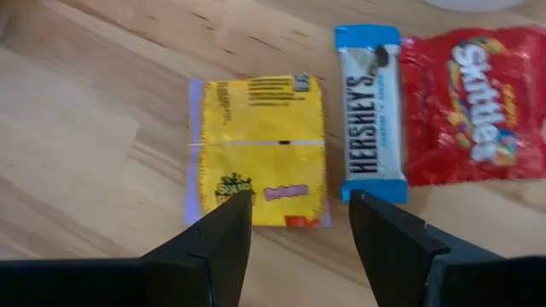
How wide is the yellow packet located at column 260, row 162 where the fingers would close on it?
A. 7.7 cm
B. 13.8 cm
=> A. 7.7 cm
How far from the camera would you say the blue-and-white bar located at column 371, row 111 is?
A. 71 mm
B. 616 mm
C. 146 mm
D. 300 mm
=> C. 146 mm
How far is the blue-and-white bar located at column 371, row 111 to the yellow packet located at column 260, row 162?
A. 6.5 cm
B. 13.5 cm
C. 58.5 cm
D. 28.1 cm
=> A. 6.5 cm
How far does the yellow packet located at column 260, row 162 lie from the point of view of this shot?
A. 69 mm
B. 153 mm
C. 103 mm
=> B. 153 mm
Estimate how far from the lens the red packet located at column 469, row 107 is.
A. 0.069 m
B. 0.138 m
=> B. 0.138 m
